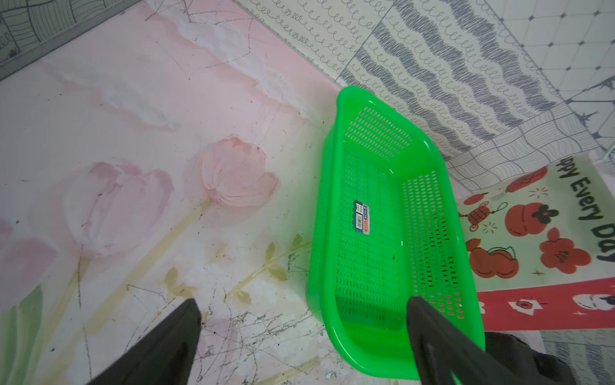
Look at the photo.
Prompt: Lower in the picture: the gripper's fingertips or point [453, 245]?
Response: the gripper's fingertips

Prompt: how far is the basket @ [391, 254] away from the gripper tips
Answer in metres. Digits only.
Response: 0.339

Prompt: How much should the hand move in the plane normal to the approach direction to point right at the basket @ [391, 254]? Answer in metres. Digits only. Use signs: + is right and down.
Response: (0.160, 0.188)

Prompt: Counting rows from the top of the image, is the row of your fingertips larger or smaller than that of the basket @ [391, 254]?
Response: larger

